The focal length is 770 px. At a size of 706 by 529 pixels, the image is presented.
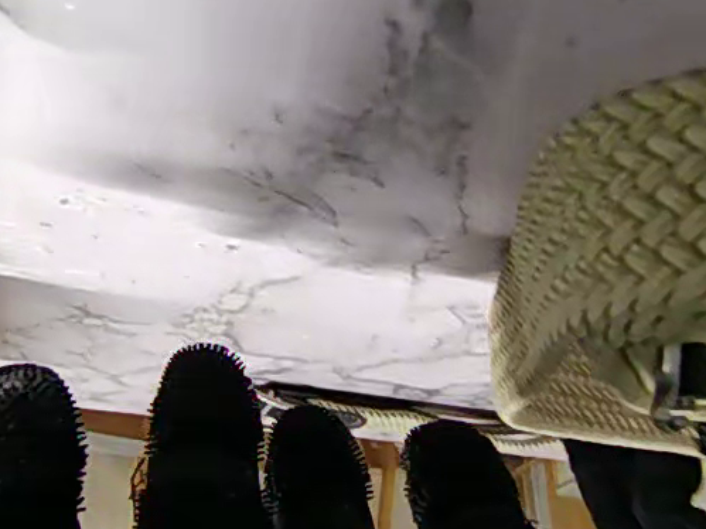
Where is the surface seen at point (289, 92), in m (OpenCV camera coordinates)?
(-0.009, -0.026, 0.116)

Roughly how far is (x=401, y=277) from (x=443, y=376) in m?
0.138

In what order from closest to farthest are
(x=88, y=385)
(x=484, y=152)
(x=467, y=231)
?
(x=484, y=152), (x=467, y=231), (x=88, y=385)

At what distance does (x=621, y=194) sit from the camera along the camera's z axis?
0.105 metres

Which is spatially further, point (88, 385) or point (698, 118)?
point (88, 385)

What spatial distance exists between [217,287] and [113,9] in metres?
0.127

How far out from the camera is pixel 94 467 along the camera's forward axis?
0.640 metres

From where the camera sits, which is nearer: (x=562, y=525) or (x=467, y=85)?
(x=467, y=85)

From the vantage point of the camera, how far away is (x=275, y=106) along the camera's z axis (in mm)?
120

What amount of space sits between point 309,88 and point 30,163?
0.063 m

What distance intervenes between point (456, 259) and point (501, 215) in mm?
29

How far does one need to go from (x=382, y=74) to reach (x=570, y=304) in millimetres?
42

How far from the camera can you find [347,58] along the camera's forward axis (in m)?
0.105

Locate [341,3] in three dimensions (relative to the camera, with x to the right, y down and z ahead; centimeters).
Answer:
(-0.1, -3.2, 9.5)

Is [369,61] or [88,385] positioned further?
[88,385]

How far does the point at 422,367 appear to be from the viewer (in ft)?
1.017

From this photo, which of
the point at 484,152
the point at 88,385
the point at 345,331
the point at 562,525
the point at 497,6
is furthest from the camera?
the point at 562,525

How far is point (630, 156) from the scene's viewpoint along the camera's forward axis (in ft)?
0.346

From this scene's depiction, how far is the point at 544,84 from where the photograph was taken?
0.108 m

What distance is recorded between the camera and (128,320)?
10.42 inches

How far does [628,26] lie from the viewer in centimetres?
9.4

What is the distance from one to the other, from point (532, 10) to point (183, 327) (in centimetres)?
20.1

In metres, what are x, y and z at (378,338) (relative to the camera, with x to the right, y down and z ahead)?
(0.009, 0.025, 0.266)
